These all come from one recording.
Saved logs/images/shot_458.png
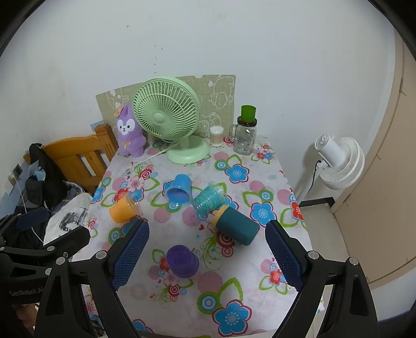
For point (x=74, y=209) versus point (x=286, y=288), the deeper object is point (x=74, y=209).
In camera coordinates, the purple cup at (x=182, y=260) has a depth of 28.0 centimetres.
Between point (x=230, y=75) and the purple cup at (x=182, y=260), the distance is 61.3 centimetres.
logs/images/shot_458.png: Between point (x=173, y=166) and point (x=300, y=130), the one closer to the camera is point (x=173, y=166).
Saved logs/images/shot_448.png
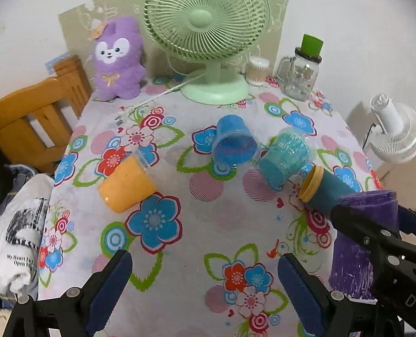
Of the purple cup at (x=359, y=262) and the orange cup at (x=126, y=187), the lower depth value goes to the purple cup.
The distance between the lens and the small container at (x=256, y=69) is 46.9 centimetres.
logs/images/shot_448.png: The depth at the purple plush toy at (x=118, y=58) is 37.7 centimetres.
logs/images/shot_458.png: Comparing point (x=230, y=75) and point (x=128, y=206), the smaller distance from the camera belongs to point (x=128, y=206).
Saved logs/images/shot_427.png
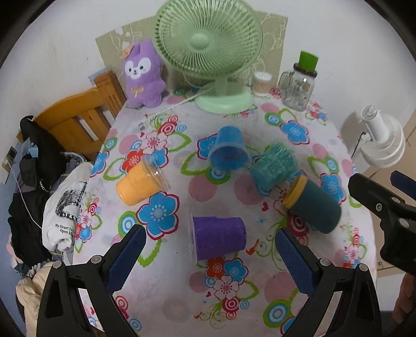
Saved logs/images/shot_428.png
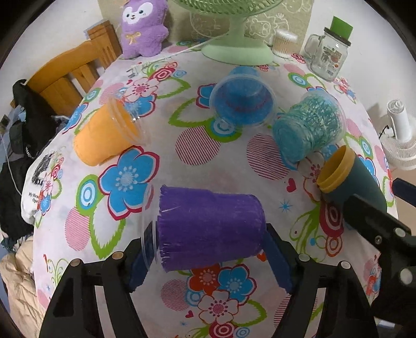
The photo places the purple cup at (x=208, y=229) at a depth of 9.2 centimetres.
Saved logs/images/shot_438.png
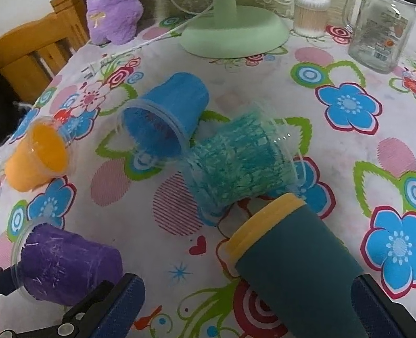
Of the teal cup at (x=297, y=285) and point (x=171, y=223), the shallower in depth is the teal cup at (x=297, y=285).
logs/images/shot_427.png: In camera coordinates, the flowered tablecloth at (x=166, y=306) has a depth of 20.0 centimetres.
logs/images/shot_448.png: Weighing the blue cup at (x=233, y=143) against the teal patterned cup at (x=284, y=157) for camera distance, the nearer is the teal patterned cup.
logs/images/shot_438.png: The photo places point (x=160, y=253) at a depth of 20.2 centimetres.
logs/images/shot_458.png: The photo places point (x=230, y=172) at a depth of 55.1 centimetres.
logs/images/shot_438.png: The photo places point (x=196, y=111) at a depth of 23.5 centimetres.
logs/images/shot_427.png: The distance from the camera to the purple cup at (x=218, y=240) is 19.7 centimetres.
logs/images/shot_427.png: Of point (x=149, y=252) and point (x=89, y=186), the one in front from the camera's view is point (x=149, y=252).
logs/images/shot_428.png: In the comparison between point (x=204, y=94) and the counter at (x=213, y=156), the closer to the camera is the counter at (x=213, y=156).
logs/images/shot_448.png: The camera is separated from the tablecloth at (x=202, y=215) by 28.1 centimetres.
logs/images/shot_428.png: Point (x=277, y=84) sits 23.7 centimetres from the camera.
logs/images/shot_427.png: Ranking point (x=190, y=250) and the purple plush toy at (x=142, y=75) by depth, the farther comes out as the purple plush toy at (x=142, y=75).
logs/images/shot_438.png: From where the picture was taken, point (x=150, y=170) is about 24.9 centimetres away.
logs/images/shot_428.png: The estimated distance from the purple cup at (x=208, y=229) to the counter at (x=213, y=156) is 10.8 centimetres.
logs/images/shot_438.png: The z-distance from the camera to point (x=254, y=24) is 34.1 centimetres.
